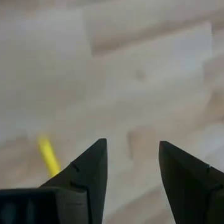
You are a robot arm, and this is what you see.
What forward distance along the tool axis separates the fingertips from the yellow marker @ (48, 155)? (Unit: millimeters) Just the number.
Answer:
62
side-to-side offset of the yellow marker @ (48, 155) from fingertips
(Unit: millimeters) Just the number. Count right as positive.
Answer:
-73
